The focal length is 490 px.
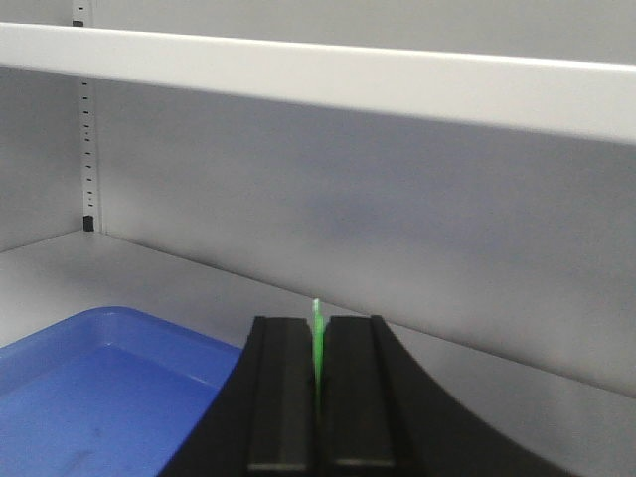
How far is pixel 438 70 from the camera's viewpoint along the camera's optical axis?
0.138m

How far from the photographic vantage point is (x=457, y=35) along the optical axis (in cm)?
46.2

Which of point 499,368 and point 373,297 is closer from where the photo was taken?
point 499,368

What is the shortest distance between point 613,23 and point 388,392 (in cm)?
43.8

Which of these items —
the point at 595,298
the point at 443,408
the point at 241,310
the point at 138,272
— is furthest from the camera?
the point at 138,272

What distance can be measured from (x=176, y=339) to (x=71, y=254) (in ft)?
1.016

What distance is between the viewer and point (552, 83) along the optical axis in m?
0.126

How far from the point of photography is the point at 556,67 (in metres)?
0.126

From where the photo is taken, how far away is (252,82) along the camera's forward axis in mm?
165

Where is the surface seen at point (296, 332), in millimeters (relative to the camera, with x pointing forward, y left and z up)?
(112, 5, -25)

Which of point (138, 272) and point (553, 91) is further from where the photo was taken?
point (138, 272)

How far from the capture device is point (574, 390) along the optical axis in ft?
1.498

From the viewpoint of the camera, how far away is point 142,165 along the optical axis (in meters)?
0.683

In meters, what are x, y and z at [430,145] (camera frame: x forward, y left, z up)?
(0.495, -0.114, 0.078)

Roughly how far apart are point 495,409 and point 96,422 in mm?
320

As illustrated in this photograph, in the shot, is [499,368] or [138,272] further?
[138,272]

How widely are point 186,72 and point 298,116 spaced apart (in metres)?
0.387

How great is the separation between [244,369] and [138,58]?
5.39 inches

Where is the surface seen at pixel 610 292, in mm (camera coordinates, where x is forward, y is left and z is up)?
(451, -266, -64)

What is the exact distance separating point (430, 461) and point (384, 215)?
0.479 m

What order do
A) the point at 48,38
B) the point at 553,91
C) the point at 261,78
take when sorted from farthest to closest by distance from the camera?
the point at 48,38, the point at 261,78, the point at 553,91

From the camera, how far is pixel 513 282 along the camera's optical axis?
489 mm

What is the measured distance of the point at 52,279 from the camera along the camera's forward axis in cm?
59.1
